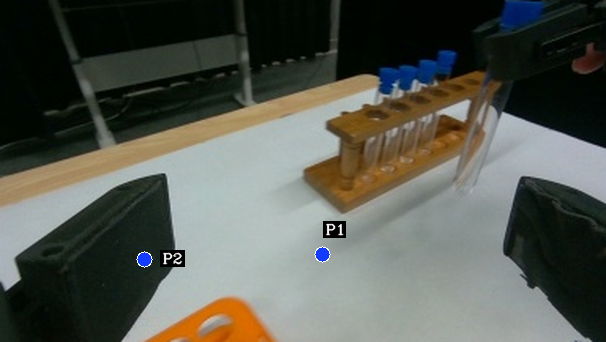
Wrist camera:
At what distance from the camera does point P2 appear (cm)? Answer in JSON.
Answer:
{"result_cm": 7.6}
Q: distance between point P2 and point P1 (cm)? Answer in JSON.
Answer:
{"result_cm": 22.6}
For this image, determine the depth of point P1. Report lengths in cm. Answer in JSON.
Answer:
{"result_cm": 28.9}
